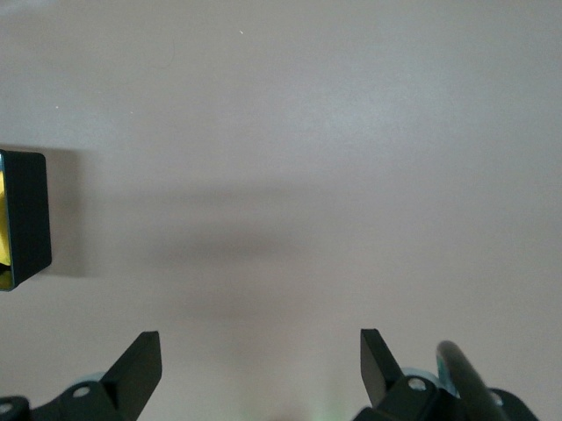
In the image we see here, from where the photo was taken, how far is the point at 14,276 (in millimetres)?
552

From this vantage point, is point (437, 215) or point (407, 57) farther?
point (437, 215)

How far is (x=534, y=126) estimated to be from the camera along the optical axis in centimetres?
56.7

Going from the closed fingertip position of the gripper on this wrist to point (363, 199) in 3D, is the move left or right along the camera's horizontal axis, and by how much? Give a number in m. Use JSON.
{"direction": "right", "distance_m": 0.153}

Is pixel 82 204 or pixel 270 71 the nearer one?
pixel 270 71

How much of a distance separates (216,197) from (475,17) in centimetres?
52.4

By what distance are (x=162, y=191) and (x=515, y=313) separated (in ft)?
2.28

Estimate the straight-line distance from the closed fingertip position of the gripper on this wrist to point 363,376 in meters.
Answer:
0.05

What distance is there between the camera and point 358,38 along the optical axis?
0.56 metres

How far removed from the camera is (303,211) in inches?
24.33

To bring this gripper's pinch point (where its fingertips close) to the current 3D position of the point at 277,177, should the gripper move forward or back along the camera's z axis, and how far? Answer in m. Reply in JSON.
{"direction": "forward", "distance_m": 0.445}

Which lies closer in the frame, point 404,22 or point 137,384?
point 137,384

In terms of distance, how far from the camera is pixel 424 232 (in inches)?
24.10

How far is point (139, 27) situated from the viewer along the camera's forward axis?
22.60 inches

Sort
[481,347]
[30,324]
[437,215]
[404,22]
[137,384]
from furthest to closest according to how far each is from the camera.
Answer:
[30,324], [481,347], [437,215], [404,22], [137,384]

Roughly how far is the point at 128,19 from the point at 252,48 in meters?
0.22

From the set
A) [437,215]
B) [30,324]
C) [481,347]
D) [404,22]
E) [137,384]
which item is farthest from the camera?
[30,324]

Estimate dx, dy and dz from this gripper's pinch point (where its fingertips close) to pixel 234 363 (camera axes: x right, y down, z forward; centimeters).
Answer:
(-8.7, 24.7, 52.0)

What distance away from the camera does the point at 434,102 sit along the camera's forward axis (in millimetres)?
569

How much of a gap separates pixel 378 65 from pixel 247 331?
54.5cm

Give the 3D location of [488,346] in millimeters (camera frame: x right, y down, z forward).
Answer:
(394, 260, 646)

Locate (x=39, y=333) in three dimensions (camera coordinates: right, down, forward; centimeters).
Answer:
(-50.4, 25.3, 69.7)

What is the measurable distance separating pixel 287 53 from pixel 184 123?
21.4 centimetres

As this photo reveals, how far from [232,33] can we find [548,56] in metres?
0.52

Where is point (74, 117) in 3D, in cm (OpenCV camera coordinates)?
(-37.8, -17.0, 60.9)

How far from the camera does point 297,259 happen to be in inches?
25.01

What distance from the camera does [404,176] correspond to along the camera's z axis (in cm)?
59.6
